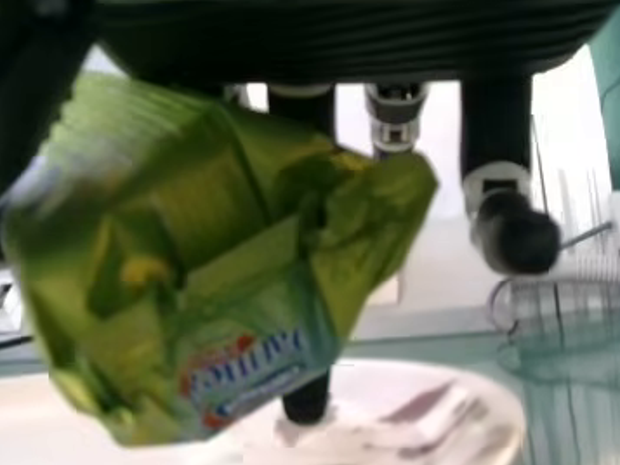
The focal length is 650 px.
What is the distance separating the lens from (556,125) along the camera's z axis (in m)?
0.544

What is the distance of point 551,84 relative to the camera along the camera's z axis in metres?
0.549

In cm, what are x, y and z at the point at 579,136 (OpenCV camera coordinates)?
(23.3, -8.5, 53.5)

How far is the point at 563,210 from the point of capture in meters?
0.533

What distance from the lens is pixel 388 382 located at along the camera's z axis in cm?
20.8

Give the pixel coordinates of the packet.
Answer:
(204, 255)

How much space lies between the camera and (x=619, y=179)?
20.44 inches

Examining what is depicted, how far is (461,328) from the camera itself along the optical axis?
46.5cm

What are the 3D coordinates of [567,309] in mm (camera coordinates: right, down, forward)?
(202, 60, 487)

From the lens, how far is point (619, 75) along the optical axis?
0.523 meters

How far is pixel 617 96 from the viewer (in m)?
0.523
